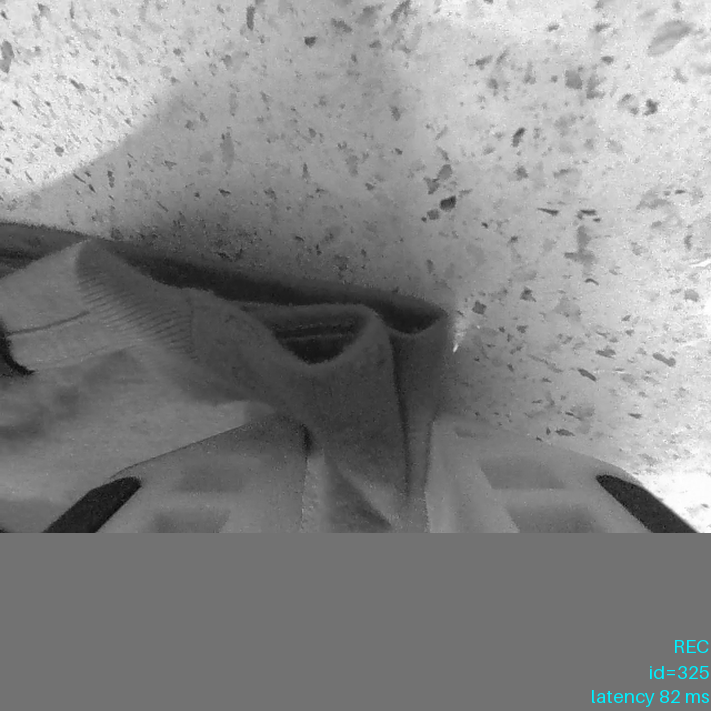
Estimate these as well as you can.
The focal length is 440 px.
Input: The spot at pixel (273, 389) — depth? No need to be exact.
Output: 7 cm
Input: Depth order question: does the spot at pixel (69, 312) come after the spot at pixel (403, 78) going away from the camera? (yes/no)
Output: Yes
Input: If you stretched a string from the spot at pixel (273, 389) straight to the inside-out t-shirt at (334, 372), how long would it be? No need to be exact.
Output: 1 cm
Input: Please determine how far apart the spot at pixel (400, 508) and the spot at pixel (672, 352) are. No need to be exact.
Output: 6 cm
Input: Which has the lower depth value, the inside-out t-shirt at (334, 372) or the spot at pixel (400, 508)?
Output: The inside-out t-shirt at (334, 372)
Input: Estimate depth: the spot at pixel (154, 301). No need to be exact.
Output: 7 cm
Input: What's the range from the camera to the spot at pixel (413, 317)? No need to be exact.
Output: 8 cm
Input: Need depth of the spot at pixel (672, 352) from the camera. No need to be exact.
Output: 7 cm
